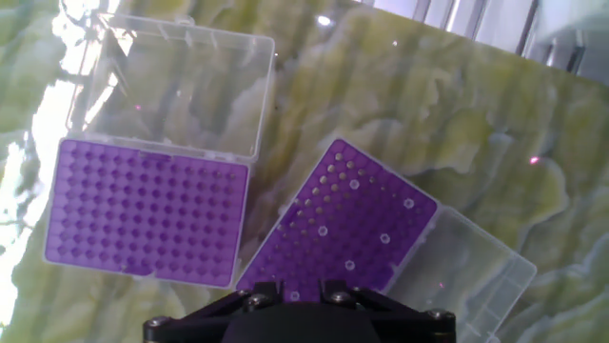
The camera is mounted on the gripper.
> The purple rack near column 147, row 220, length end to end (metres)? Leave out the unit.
0.119
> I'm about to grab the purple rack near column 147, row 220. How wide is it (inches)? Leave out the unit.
3.0
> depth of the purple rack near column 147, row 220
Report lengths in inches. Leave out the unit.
10.7
